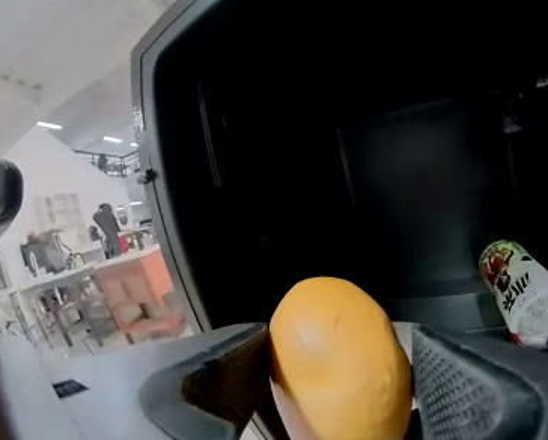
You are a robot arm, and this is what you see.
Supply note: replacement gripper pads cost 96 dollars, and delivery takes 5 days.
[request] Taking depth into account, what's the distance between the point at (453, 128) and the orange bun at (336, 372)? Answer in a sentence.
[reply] The vector from the point at (453, 128) to the orange bun at (336, 372) has a length of 14.2 inches.
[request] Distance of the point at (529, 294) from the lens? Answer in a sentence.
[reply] The point at (529, 294) is at a depth of 5.4 inches.
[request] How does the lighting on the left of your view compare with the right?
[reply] Bright on the left, very dark on the right
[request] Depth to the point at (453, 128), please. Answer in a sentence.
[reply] The depth at the point at (453, 128) is 10.2 inches.
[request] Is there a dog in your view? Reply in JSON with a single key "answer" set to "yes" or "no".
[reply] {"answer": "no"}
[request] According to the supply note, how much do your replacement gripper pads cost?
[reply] The replacement gripper pads cost 96 dollars.
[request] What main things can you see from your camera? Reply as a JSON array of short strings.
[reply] ["rounded orange-yellow object", "gripper fingers", "black-interior compartment", "can with printed label", "tables in the background", "ceiling lights"]
